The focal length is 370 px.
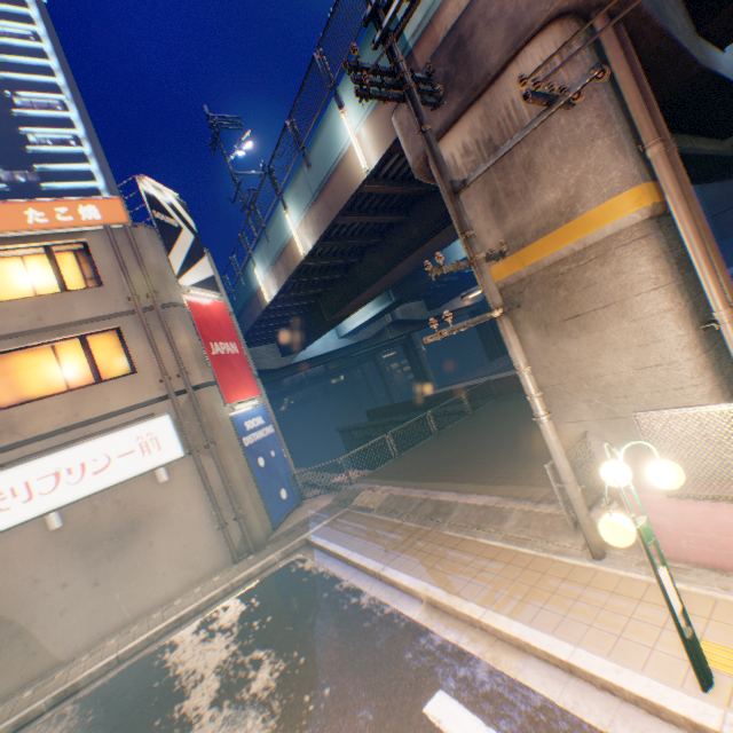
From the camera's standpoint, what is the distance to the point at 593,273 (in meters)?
6.12

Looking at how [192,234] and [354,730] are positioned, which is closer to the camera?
[354,730]

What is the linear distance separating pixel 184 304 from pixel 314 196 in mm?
6040

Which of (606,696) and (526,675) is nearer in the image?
(606,696)

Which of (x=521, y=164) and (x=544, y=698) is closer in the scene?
(x=544, y=698)

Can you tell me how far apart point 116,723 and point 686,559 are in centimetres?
987

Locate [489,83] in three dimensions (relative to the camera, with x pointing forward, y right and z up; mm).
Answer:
(6414, 2155, 4961)

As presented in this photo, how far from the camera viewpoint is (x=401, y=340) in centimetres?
5669

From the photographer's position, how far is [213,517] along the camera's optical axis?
11859mm

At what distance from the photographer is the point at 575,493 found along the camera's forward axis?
5660 mm

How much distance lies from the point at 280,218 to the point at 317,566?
1303 cm

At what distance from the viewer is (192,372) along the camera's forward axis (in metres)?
12.5

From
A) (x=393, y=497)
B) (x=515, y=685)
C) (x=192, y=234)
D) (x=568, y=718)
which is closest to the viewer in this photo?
(x=568, y=718)

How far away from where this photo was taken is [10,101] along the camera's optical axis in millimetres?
35562

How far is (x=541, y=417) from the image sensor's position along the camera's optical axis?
566 centimetres

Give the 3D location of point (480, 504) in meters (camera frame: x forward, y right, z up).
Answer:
(8.49, 2.64, -3.20)

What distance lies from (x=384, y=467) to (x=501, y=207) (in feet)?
35.9

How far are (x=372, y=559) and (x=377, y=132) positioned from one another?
425 inches

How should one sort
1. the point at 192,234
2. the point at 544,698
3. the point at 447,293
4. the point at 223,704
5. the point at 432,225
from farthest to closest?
the point at 447,293
the point at 192,234
the point at 432,225
the point at 223,704
the point at 544,698

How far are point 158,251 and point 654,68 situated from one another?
14.1 metres

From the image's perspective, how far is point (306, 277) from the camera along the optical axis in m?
17.7

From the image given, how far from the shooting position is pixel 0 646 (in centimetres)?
895

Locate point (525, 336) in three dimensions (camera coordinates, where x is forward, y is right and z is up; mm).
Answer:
(7457, 3227, 618)
